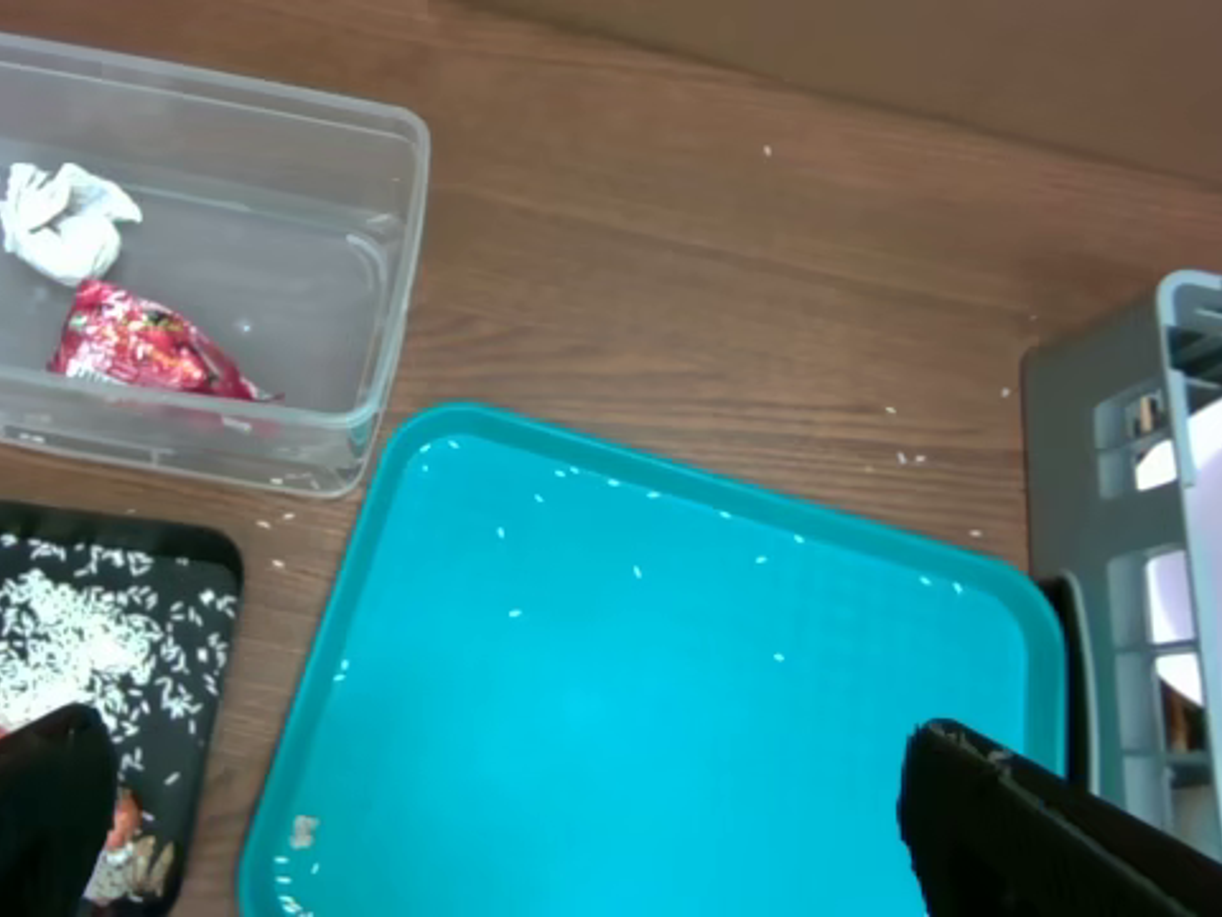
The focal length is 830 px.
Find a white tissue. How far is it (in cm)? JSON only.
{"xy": [59, 215], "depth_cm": 47.0}
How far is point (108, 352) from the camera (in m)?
0.457
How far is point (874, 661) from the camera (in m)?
0.473
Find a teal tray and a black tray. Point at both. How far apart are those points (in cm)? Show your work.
Teal tray: pixel (714, 666), depth ~ 45.9 cm
Black tray: pixel (166, 561), depth ~ 44.2 cm
Difference in the image plane ~ 30.3 cm
Depth difference = 45.9 - 44.2 = 1.7 cm
Distance = sqrt(difference in the image plane**2 + depth difference**2) = sqrt(30.3**2 + 1.7**2) = 30.3 cm
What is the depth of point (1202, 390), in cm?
54.9
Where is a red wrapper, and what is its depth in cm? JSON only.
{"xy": [148, 345], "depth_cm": 46.1}
